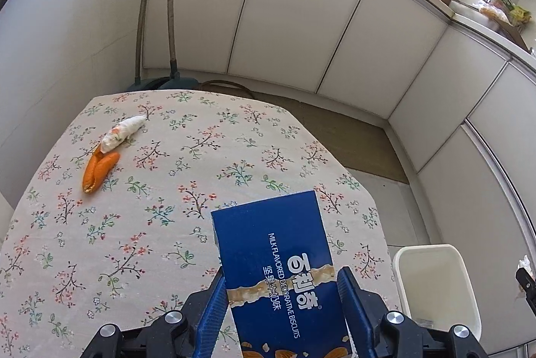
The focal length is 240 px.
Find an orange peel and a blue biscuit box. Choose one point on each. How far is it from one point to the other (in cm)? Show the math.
Orange peel: pixel (100, 164), depth ~ 24.8 cm
Blue biscuit box: pixel (285, 303), depth ~ 10.0 cm
Gap across the image ~ 28.1 cm
Depth gap = 24.8 - 10.0 = 14.8 cm
Distance = sqrt(gap across the image**2 + depth gap**2) = sqrt(28.1**2 + 14.8**2) = 31.8 cm
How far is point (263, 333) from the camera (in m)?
0.096
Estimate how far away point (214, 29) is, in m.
0.663
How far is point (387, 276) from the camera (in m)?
0.316
